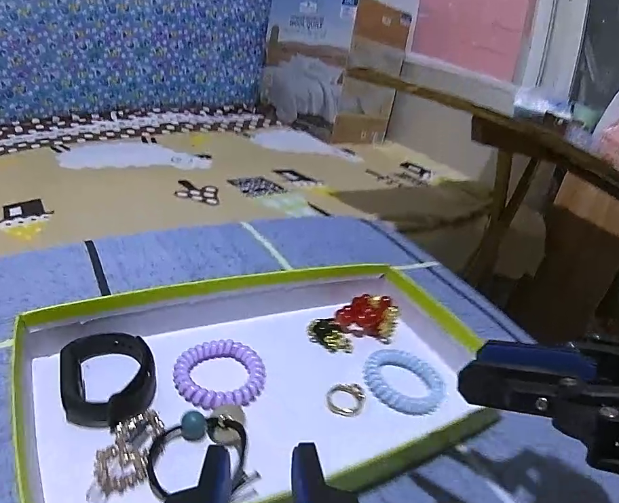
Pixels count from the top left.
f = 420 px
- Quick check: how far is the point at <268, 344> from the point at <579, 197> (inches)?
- 50 inches
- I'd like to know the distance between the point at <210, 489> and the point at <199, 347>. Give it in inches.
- 6 inches
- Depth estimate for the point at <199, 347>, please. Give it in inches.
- 9 inches
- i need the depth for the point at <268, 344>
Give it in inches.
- 10 inches
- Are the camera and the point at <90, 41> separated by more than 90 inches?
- no
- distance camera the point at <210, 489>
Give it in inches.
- 3 inches
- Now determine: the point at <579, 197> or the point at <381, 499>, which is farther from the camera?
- the point at <579, 197>
